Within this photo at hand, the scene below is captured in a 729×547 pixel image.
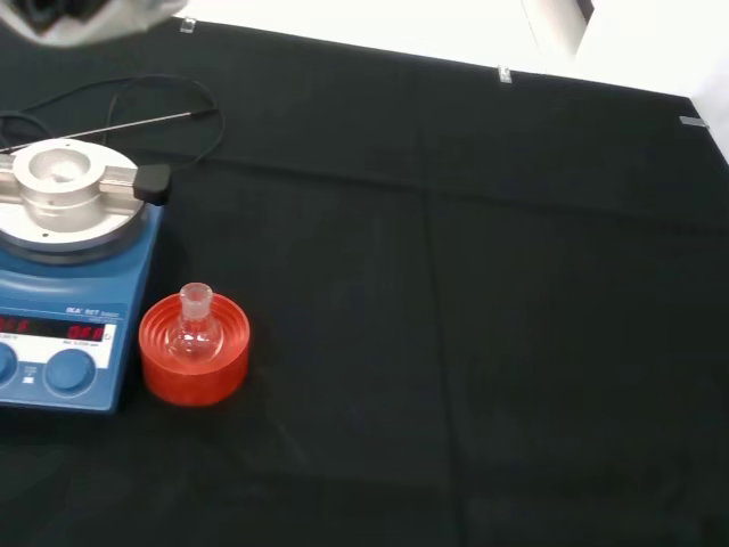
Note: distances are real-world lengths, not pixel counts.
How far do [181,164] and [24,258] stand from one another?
256mm

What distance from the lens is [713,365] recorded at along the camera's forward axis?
0.762 metres

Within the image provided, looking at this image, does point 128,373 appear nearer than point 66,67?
Yes

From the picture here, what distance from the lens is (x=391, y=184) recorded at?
0.873 m

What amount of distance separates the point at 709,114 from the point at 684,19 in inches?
10.77

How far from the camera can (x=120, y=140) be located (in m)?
0.836

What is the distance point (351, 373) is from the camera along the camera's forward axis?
0.670m

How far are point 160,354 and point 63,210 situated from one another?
15.2 cm

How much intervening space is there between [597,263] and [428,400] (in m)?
0.311

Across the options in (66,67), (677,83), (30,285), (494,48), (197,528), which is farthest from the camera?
(494,48)

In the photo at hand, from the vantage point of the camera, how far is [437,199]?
2.852ft

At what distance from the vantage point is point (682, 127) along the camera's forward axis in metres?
1.100

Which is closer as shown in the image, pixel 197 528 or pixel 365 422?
pixel 197 528

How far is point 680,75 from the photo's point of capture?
1241 mm

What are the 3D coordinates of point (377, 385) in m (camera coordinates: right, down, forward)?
(0.010, 0.107, 0.666)

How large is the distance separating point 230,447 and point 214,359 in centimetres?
7.7

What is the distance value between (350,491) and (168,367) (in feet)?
0.611

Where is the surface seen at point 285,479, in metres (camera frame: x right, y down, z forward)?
(-0.068, 0.172, 0.586)

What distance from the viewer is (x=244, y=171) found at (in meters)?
0.841

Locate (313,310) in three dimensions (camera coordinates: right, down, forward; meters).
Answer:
(-0.055, 0.037, 0.715)

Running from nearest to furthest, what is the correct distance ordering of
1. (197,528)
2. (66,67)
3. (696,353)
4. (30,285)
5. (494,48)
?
1. (197,528)
2. (30,285)
3. (696,353)
4. (66,67)
5. (494,48)

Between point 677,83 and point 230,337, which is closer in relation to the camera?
point 230,337

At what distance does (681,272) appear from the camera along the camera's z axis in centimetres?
85.8
